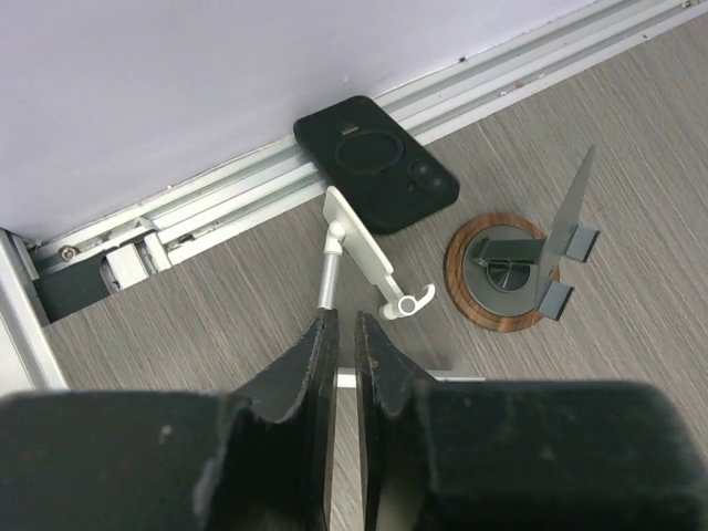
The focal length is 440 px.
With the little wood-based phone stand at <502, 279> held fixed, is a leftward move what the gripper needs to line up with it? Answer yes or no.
no

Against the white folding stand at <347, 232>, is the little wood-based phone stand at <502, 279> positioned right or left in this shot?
right

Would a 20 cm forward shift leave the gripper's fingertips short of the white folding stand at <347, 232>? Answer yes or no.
no

